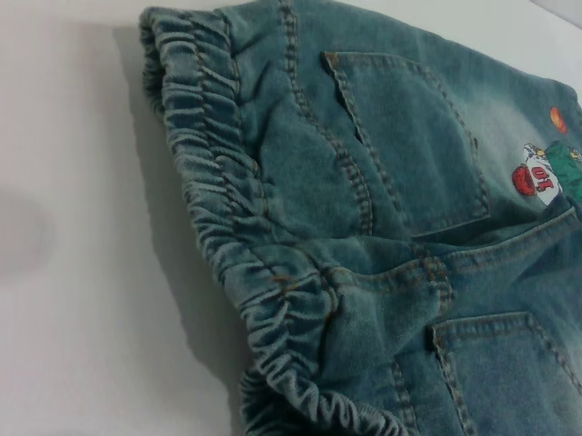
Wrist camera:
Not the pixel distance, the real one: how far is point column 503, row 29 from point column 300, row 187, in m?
~0.402 meters
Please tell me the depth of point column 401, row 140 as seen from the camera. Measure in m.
Somewhere near 0.328 meters.
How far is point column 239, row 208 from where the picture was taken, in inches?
Approximately 8.9 inches.
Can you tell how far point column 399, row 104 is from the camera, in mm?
Around 342 millimeters.
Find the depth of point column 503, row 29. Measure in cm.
54.7 centimeters from the camera.
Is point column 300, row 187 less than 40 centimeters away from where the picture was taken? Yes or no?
Yes.
